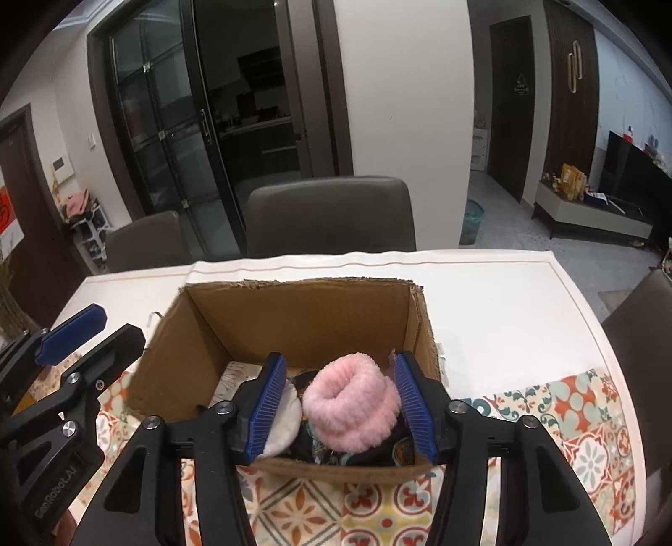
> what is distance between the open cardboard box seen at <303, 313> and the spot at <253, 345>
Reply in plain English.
They're about 9.3 cm apart.
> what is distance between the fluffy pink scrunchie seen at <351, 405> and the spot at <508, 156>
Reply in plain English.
They're about 314.6 cm apart.
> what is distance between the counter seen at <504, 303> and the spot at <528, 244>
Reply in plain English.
They're about 177.6 cm apart.
